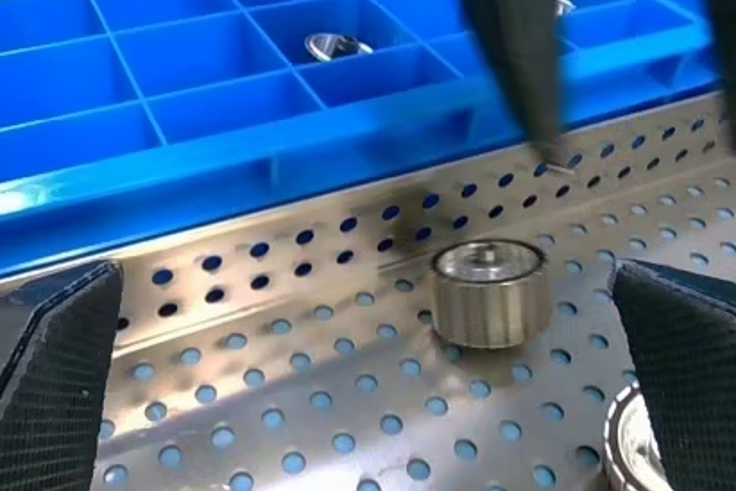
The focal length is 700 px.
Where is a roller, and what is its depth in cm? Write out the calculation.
Pixel: (487, 289)
Opposite edges: (434, 294), (548, 294)
Size in the image = 548 - 434 = 114 px
True size ≈ 3.3 cm
Distance from the camera = focal length · true size / size in the image = 700 · 3.3 / 114 = 20.3 cm
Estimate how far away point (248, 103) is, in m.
0.25
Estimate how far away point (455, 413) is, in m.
0.19
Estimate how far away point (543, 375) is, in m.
0.20
